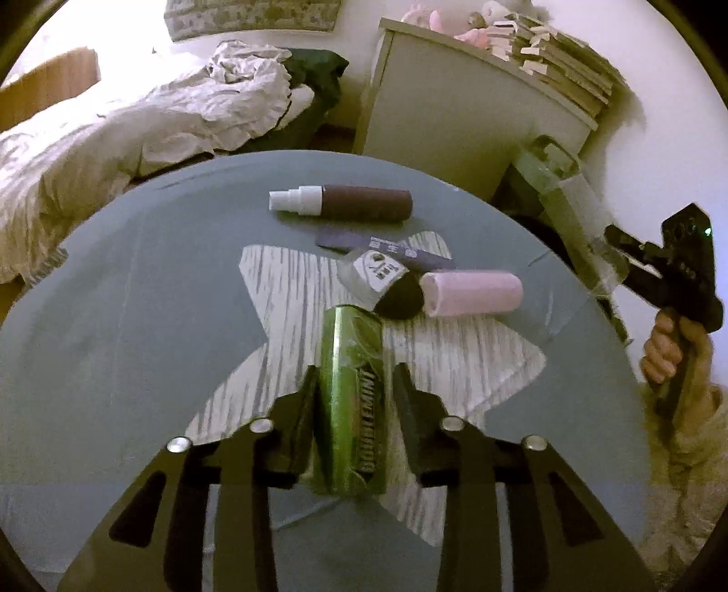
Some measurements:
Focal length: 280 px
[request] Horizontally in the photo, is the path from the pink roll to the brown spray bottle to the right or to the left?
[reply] left
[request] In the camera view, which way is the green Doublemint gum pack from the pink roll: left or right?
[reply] left
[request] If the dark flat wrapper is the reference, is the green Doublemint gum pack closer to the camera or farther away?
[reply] closer
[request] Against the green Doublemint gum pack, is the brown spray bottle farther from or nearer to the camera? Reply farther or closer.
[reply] farther
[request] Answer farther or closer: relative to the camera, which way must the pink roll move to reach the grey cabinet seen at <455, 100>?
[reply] farther
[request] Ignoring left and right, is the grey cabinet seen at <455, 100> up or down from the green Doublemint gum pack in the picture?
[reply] up
